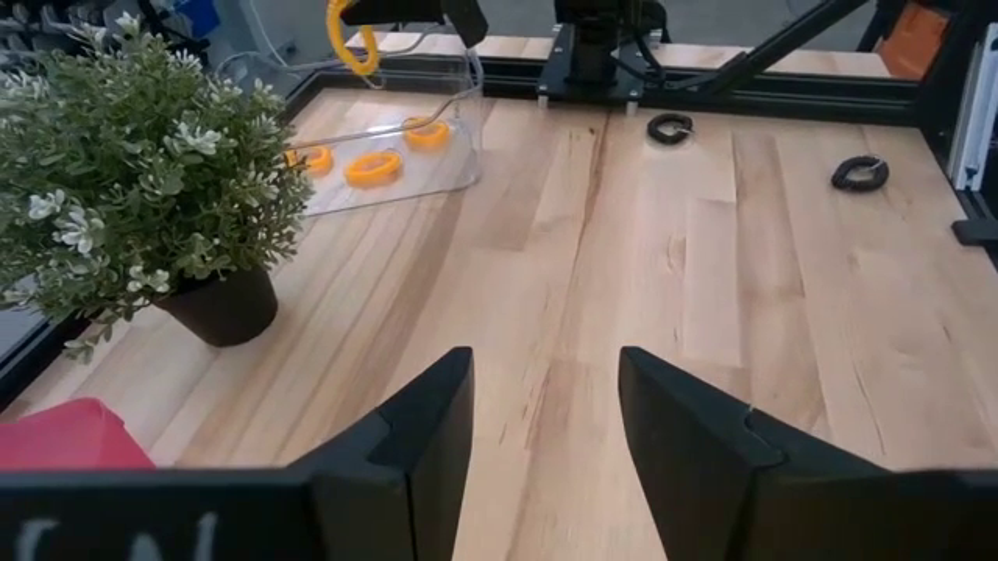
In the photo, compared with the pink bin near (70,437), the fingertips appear higher.
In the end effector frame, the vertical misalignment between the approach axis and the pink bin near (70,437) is 13.5 cm down.
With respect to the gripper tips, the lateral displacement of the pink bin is 27.4 cm left.
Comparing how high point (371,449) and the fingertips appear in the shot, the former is lower.
